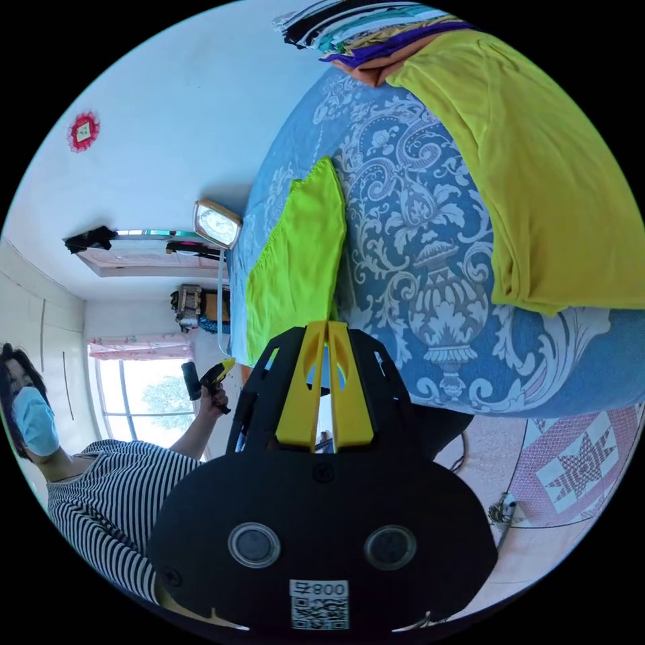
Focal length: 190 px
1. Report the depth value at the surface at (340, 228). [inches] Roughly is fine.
16 inches
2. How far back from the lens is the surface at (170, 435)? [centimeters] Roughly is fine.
396 centimeters
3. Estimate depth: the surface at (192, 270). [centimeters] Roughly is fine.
326 centimeters
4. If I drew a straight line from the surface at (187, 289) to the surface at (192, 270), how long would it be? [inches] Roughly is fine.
21 inches
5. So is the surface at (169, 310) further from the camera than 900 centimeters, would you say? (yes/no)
no
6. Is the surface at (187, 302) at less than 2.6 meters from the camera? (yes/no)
no
